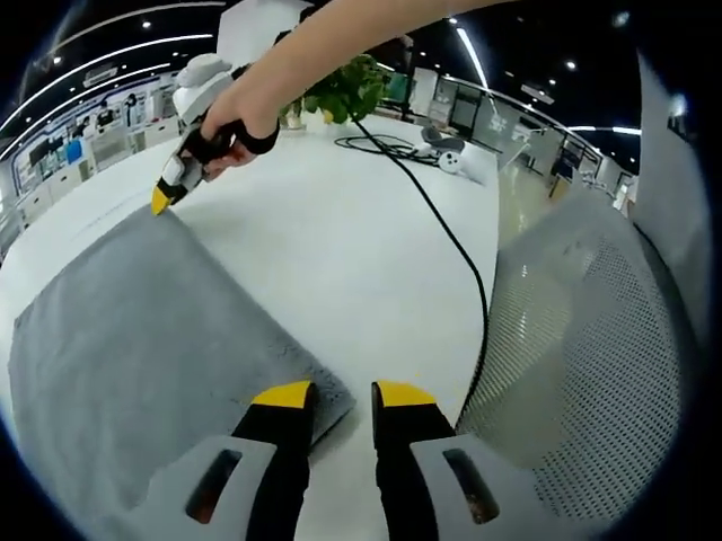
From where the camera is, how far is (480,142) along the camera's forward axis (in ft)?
15.971

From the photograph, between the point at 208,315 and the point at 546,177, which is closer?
the point at 208,315

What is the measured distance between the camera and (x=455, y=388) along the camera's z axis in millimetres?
147

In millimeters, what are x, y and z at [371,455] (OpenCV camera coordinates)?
(11, 105, 109)

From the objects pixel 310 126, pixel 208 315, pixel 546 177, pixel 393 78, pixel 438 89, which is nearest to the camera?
pixel 208 315

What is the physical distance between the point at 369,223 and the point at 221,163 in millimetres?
191

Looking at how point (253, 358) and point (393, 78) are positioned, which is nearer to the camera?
point (253, 358)

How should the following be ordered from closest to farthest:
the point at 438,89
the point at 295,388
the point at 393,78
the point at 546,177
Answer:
the point at 295,388, the point at 393,78, the point at 546,177, the point at 438,89

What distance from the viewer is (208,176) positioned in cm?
22.7

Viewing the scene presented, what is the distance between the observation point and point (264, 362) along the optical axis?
13.8cm

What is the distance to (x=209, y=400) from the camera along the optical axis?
4.36 inches

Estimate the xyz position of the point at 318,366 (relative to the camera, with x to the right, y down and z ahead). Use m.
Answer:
(-0.021, 0.058, 0.141)

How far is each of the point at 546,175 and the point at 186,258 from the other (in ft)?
22.204

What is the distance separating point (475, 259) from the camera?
270mm

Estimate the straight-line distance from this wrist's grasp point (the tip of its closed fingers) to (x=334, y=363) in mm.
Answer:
32

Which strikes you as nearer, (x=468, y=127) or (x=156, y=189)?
(x=156, y=189)

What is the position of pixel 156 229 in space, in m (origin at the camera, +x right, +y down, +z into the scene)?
(-0.244, -0.056, 0.219)

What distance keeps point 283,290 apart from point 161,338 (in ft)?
0.368

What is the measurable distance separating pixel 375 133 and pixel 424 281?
79.0 cm

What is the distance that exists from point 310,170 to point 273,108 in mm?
253

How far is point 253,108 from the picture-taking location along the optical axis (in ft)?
0.499

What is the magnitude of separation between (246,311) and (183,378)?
0.234ft

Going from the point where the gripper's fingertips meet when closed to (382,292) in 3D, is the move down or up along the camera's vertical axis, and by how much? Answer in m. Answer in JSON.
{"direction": "up", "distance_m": 0.034}

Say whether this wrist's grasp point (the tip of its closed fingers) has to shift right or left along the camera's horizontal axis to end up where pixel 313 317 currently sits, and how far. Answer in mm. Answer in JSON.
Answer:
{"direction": "left", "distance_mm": 27}

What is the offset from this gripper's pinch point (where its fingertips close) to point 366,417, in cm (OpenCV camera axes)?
(1.1, 3.7, 0.3)

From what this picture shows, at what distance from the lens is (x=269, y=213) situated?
27.9 cm

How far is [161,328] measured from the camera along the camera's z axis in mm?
141
